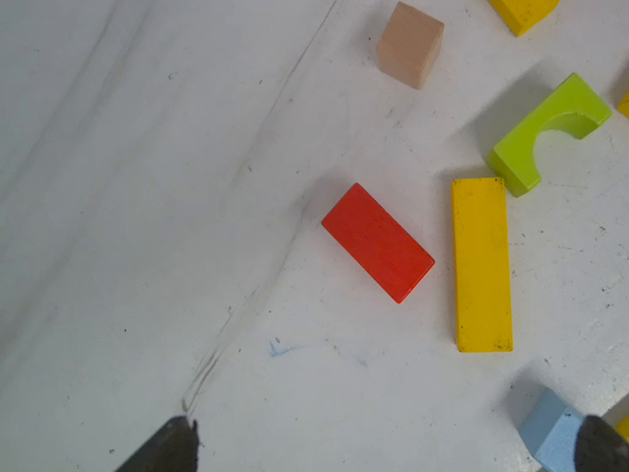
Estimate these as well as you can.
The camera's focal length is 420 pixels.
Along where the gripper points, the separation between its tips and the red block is five inches.
